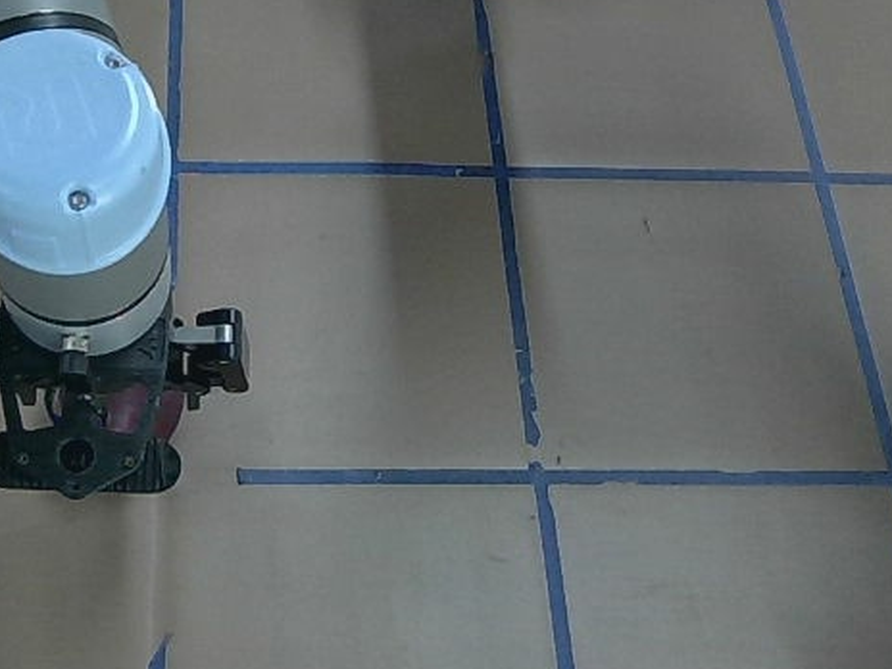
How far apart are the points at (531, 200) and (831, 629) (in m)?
0.348
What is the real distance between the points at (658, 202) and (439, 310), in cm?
19.2
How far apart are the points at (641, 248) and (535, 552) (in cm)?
24.5
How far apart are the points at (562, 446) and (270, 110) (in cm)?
32.7
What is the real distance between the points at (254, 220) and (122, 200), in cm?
48.9
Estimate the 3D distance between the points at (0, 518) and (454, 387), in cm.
30.7
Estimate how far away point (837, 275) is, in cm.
94.9
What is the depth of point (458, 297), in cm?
93.5
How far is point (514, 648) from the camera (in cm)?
80.6
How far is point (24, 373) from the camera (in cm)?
58.6
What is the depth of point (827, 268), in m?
0.951
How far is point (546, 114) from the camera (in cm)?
100.8
